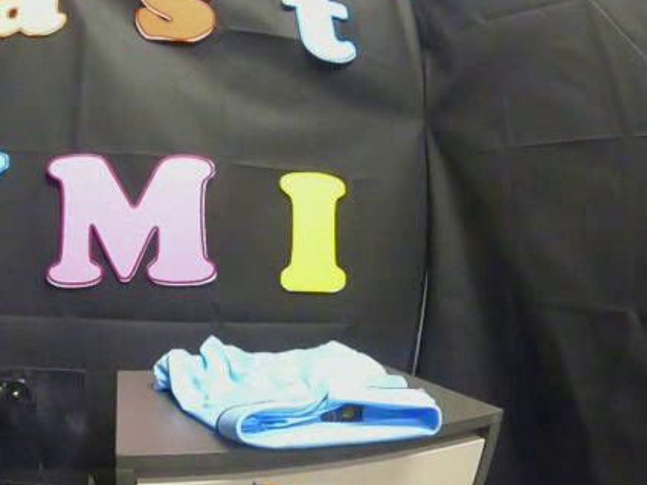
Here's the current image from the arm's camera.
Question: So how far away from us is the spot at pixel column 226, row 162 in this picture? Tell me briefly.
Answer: Maybe 1.058 meters.

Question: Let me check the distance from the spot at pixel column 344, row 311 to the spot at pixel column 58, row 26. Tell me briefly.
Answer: Approximately 1.005 meters.

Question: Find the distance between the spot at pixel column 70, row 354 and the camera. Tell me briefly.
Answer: It's 0.871 meters away.

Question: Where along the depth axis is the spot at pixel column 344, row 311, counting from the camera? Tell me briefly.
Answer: 1.144 meters or so.

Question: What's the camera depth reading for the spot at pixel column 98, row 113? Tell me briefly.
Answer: Roughly 0.953 meters from the viewpoint.

